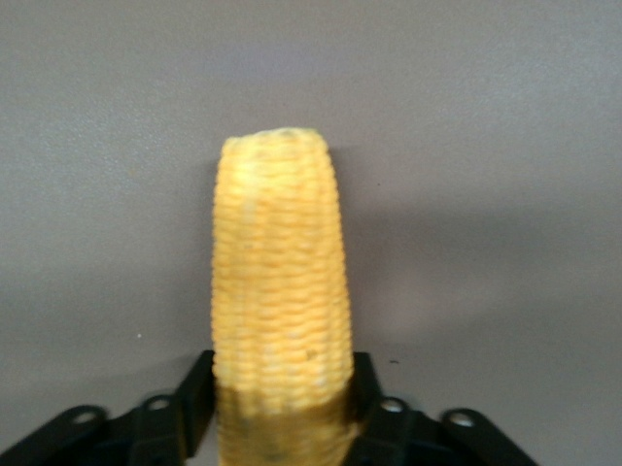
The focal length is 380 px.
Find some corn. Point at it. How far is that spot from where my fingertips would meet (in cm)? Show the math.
Where the fingertips would meet: pixel (288, 371), depth ≈ 16.4 cm
Corn: pixel (282, 335), depth ≈ 11.8 cm
Ahead = object depth − fingertip depth = 11.8 − 16.4 = -4.6 cm
Right of the fingertips ≈ 0.1 cm
Down from the fingertips ≈ -2.8 cm
Distance = √(ahead² + right² + down²) = √((-4.6)² + 0.1² + (-2.8)²) = 5.4 cm
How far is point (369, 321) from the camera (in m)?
0.16
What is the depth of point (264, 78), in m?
0.15
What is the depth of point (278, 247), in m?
0.12
